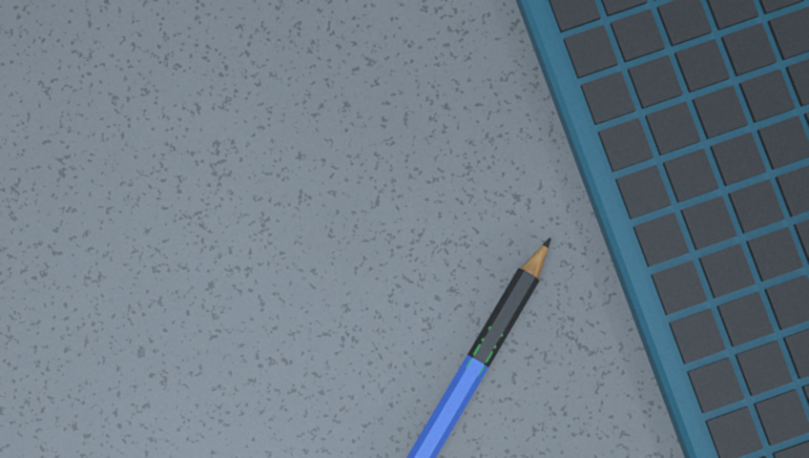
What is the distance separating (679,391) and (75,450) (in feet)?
0.746

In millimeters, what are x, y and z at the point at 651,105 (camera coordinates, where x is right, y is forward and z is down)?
(93, 459, -47)

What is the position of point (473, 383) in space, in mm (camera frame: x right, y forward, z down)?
(26, 454, 58)

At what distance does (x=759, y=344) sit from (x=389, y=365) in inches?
5.44

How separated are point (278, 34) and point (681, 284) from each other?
7.20 inches

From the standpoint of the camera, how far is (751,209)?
45.3 centimetres

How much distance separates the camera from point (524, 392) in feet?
1.516

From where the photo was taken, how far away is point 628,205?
453mm

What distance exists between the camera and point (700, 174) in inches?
17.89

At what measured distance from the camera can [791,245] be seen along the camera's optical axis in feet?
1.480

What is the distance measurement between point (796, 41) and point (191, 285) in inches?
9.78

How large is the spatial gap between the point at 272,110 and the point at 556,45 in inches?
4.44

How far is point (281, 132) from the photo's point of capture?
474 millimetres

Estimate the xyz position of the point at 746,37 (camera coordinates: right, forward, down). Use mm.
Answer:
(130, 460, -72)

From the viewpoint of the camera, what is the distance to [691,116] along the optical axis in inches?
17.99

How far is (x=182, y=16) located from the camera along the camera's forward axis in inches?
18.87

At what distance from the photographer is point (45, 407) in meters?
0.462

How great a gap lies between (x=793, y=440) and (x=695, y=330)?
2.11 inches
